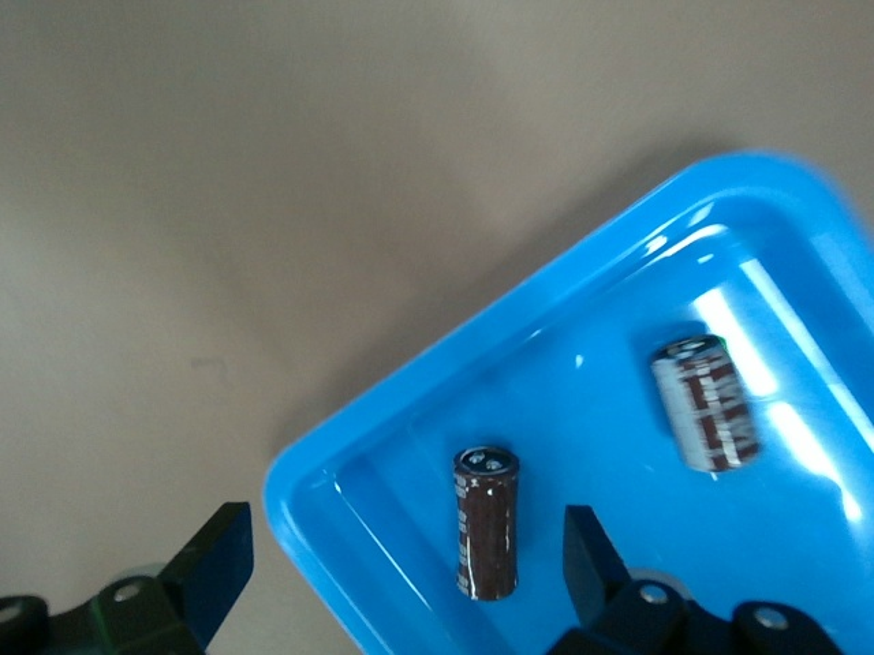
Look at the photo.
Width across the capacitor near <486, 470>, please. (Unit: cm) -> 2.4 cm.
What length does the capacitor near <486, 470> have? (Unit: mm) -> 67 mm.
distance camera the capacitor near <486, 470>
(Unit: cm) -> 22.0 cm.
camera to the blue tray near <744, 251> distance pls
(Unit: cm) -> 20.3 cm.
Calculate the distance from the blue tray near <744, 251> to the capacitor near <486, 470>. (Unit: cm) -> 13.4 cm.
